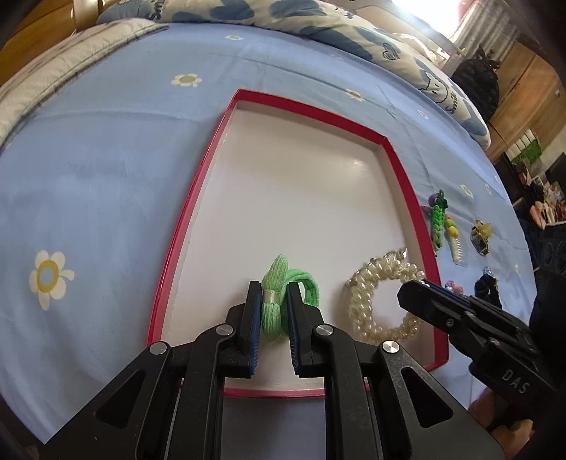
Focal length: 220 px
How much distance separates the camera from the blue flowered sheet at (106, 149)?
16.0 cm
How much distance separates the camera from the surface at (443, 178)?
31.8 cm
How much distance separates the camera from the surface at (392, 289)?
16.7 cm
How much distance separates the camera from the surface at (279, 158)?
20.9 cm
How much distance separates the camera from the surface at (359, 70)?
49.4 cm
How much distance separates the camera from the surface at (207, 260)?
14.0 cm
